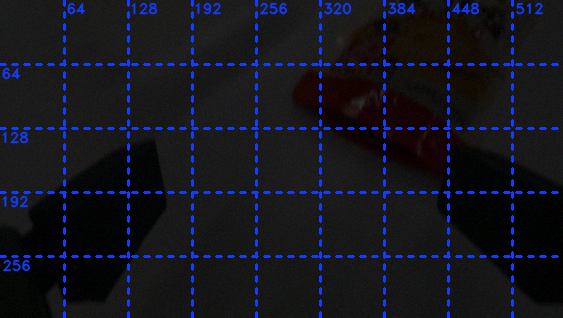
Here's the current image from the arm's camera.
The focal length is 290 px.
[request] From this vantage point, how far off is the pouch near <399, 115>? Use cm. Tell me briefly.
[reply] It's about 12.5 cm away.
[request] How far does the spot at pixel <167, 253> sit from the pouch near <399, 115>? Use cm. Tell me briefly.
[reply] Close to 11.3 cm.
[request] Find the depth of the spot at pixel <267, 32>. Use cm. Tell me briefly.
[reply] Depth: 17.9 cm.
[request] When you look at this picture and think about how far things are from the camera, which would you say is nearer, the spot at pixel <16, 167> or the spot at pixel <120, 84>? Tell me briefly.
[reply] The spot at pixel <16, 167> is nearer.
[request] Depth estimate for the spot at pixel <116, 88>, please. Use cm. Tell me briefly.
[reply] 15.9 cm or so.
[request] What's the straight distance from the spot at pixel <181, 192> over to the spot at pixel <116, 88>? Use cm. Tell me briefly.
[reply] The distance is about 7.9 cm.
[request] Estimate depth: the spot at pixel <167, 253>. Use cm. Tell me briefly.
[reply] The camera is 11.5 cm from the spot at pixel <167, 253>.
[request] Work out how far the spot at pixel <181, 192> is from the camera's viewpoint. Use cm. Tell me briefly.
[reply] Somewhere near 12.8 cm.
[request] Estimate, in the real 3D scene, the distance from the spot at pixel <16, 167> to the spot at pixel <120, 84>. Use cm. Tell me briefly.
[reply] Somewhere around 6.3 cm.
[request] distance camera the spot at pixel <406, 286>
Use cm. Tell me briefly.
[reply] Its depth is about 10.7 cm.
